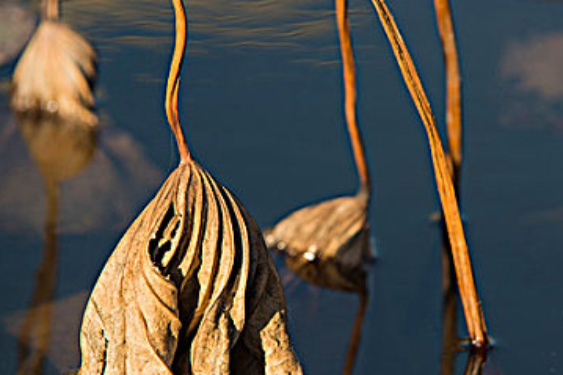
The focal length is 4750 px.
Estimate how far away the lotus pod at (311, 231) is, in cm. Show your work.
Endpoints: (264, 232), (368, 232)
Real span ≈ 10.0 cm
Apparent span = 368 - 264 = 104 px
Distance from the camera = focal length * real span / apparent span = 4750 * 10.0 / 104 = 456.7 cm
